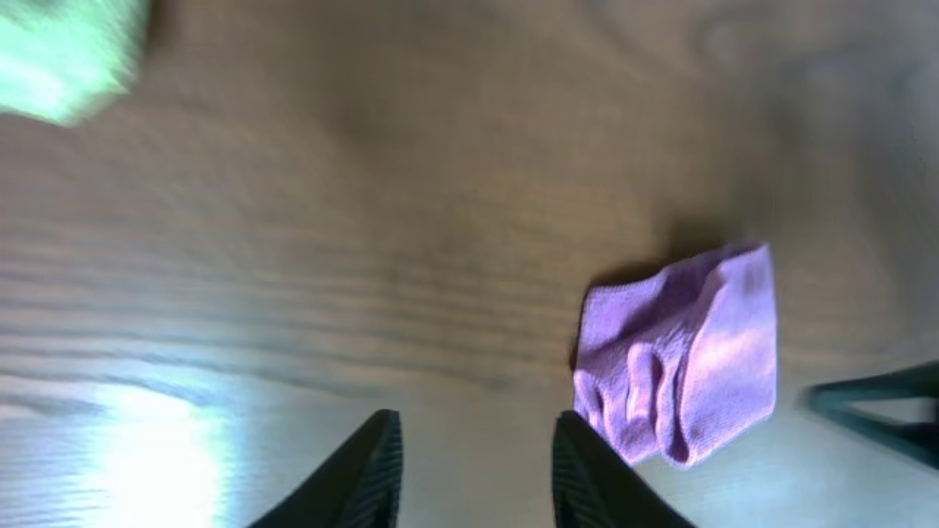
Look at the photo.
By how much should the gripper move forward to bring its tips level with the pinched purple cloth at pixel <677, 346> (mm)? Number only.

179

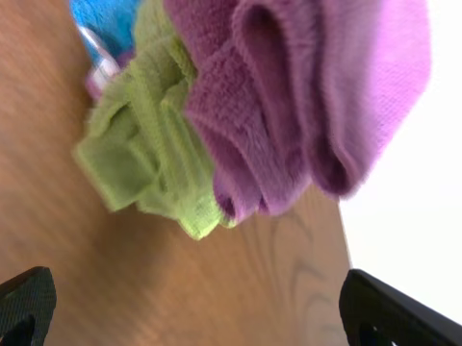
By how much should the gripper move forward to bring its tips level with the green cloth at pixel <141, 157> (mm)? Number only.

86

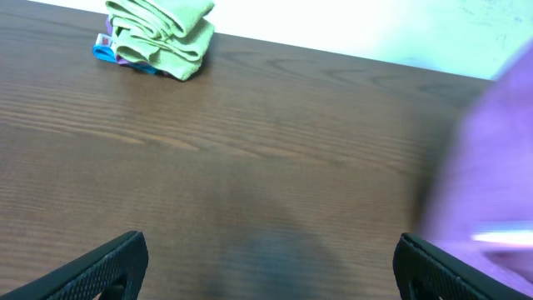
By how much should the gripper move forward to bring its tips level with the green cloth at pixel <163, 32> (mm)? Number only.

325

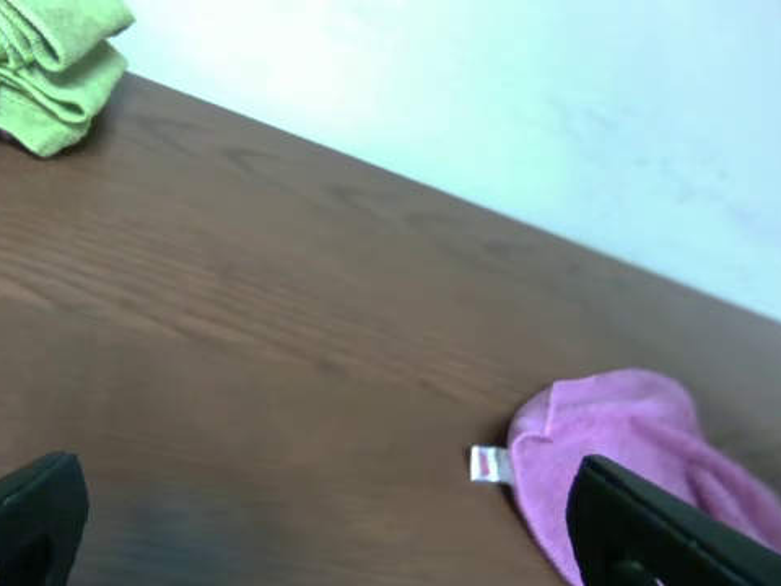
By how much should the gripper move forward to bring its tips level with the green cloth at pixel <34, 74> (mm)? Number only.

312

